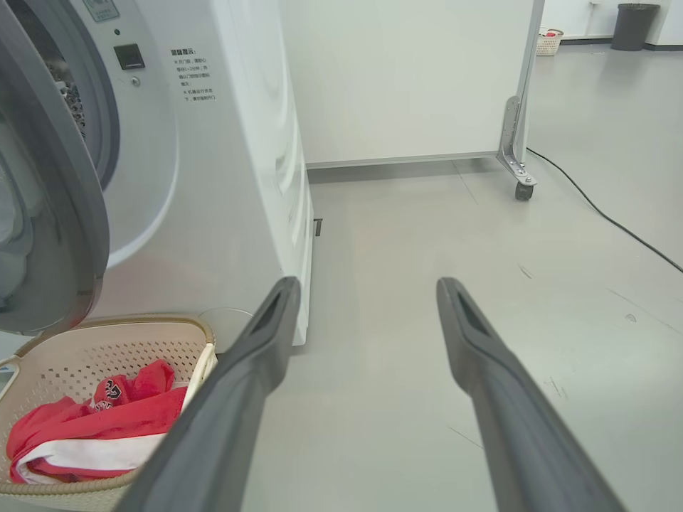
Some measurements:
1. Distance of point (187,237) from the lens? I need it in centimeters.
About 41 centimeters.
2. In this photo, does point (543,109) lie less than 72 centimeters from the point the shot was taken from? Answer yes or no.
No.
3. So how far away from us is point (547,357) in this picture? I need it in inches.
It's 21 inches away.
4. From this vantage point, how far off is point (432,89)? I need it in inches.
Its depth is about 34 inches.
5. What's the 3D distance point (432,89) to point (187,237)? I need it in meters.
Close to 0.73 meters.
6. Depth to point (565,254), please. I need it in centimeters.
72 centimeters or so.
